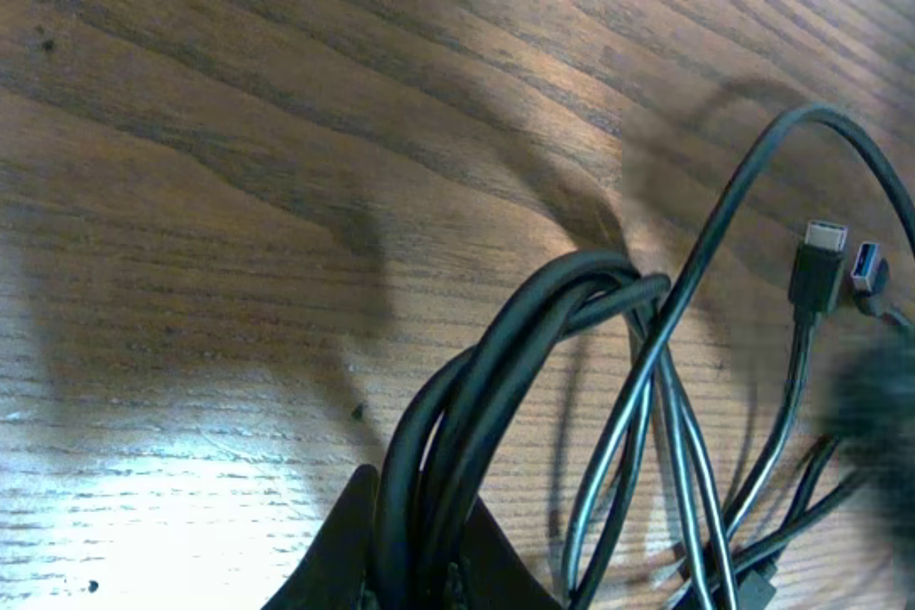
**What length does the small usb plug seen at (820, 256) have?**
~31 millimeters.

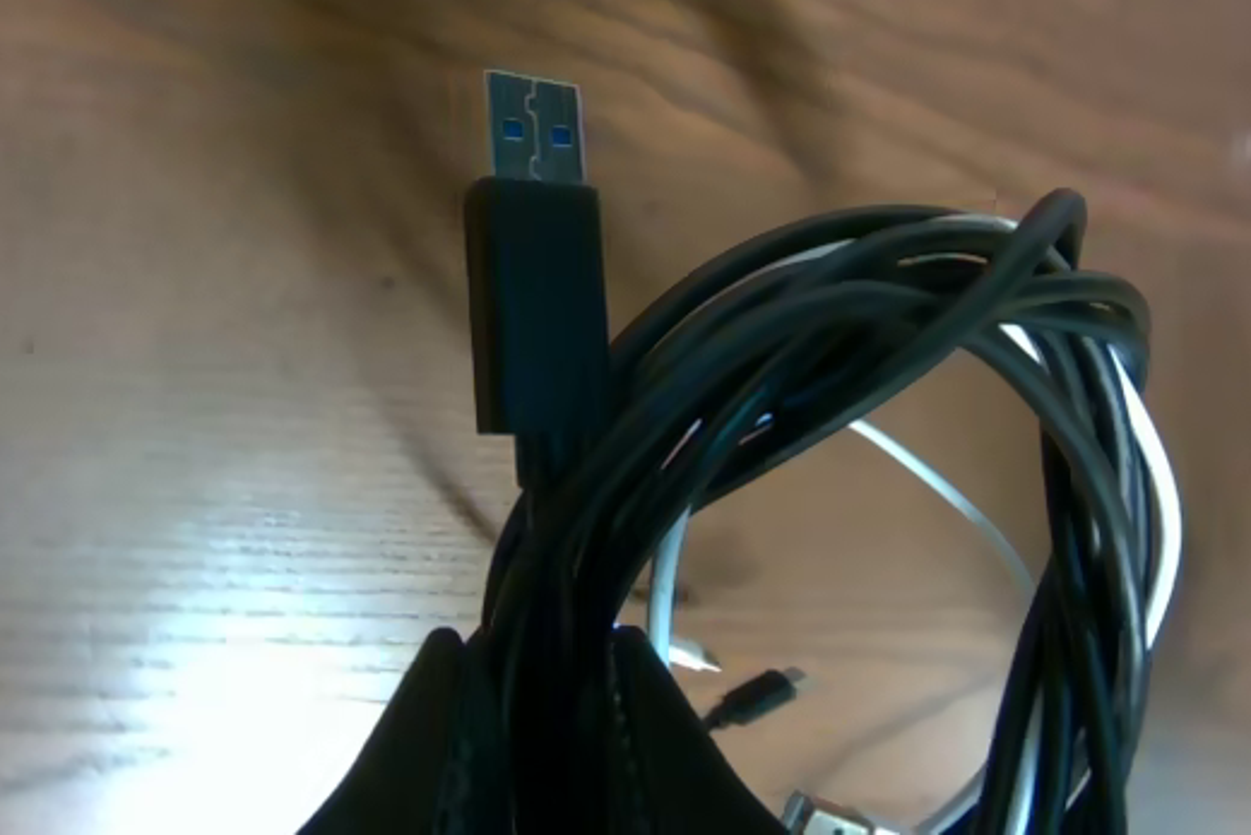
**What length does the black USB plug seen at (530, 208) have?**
~52 millimeters.

